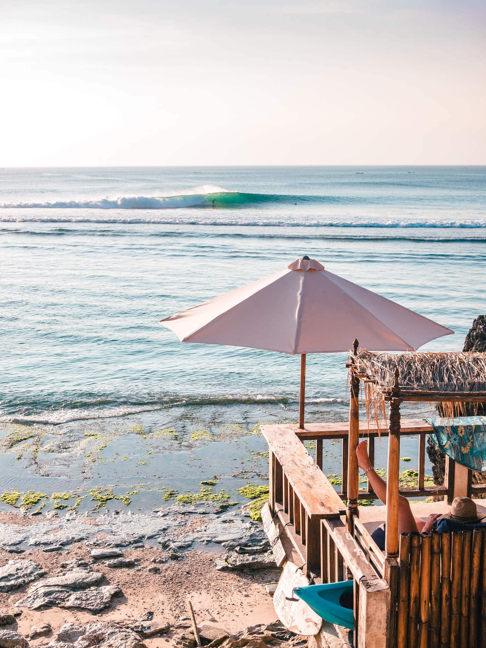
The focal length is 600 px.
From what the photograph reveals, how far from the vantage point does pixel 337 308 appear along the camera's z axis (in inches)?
195

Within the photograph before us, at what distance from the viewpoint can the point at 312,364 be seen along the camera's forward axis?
506 inches

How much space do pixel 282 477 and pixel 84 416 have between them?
5185 millimetres

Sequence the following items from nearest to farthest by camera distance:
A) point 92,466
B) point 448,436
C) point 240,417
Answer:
point 448,436, point 92,466, point 240,417

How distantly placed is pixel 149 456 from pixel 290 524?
11.6ft

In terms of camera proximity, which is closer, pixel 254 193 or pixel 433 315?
pixel 433 315

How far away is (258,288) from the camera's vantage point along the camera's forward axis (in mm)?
5312

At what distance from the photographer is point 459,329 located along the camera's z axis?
1473 centimetres

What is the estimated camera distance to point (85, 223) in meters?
42.4

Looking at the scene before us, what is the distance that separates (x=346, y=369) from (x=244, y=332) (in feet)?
24.6

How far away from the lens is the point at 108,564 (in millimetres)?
5680

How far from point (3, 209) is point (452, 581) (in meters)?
58.3

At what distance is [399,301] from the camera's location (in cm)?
1828

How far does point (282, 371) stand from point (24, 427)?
5203mm

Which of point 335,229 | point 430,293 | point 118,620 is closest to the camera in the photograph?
point 118,620

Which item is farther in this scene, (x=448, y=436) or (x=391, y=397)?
(x=448, y=436)

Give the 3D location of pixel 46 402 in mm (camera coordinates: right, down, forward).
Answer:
(-3379, 1345, 10305)

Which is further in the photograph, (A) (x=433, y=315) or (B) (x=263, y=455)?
(A) (x=433, y=315)

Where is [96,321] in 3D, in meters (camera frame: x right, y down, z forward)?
(-3.95, -0.07, 16.12)

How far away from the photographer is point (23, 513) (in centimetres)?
668

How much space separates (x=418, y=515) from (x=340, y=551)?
1.75 metres

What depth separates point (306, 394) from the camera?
10852 mm

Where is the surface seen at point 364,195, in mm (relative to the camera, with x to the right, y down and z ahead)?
(14756, -15622, 72875)
